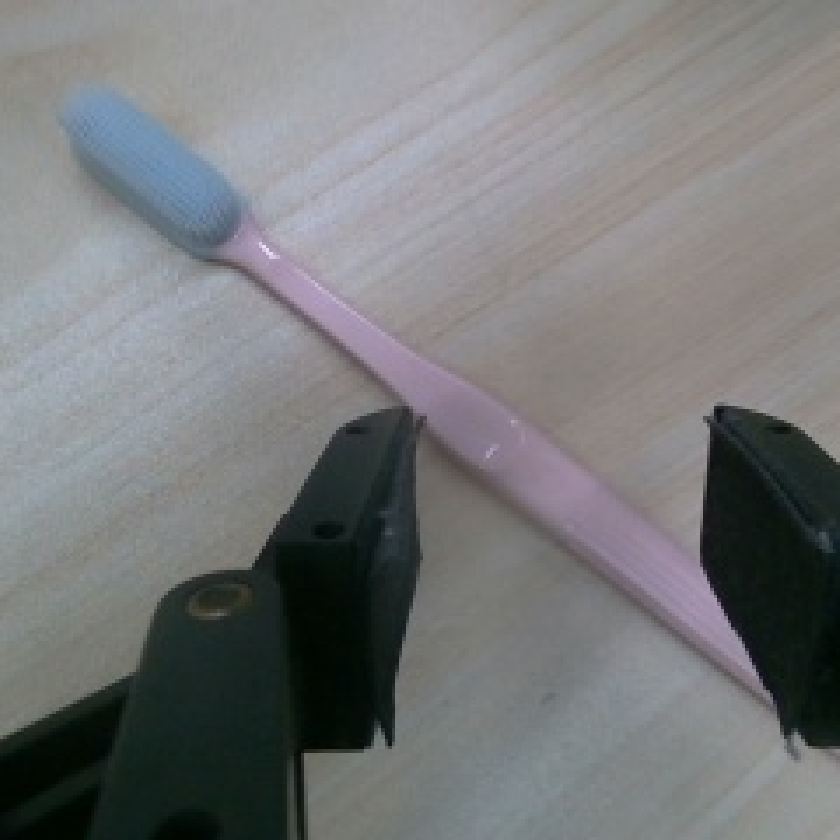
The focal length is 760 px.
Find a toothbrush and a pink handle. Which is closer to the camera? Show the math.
Toothbrush: pixel (131, 152), depth ≈ 11.4 cm
Pink handle: pixel (477, 428), depth ≈ 13.6 cm
Depths: 11.4 < 13.6
Answer: toothbrush
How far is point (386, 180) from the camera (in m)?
0.132
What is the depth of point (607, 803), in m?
0.141
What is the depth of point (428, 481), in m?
0.133
